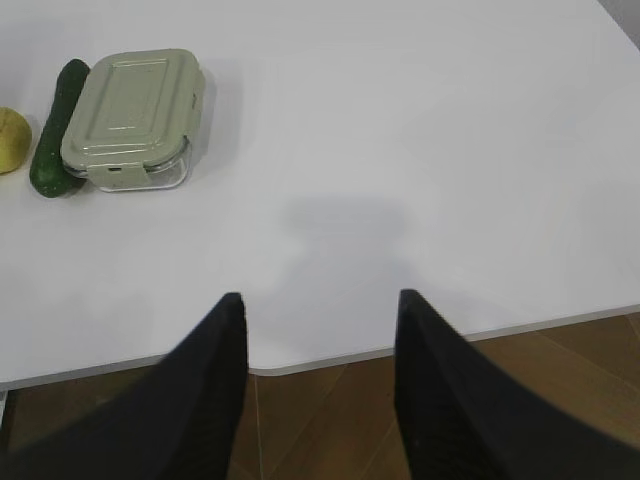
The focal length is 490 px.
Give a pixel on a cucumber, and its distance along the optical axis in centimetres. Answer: [59, 131], 43.5 centimetres
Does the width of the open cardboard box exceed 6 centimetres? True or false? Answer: I can't find the open cardboard box in this picture.
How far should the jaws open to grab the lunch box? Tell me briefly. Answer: 10.9 centimetres
